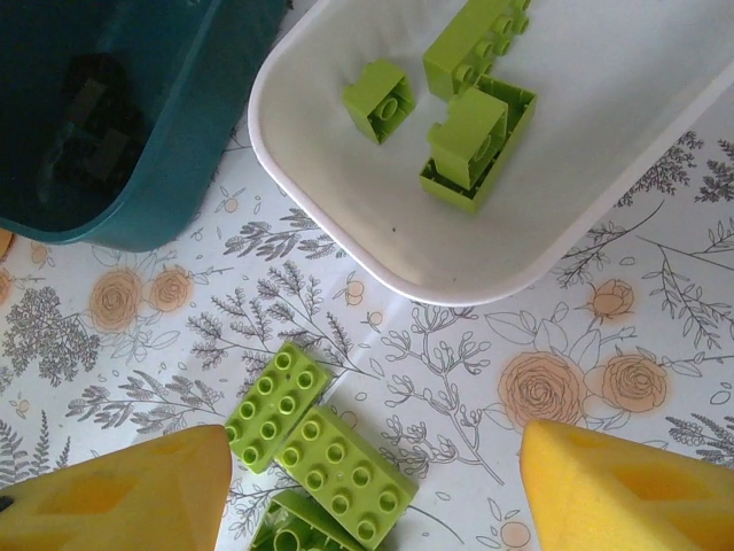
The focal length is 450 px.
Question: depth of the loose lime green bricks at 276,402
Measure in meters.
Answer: ~0.234 meters

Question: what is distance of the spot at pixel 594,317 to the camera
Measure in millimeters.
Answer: ~215 millimeters

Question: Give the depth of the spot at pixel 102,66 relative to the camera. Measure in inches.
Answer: ~11.8 inches

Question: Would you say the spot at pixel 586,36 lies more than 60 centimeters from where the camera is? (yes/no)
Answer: No

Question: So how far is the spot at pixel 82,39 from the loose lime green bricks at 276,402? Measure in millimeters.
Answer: ~296 millimeters

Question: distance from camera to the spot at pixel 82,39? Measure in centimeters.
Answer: ~31.8 centimeters

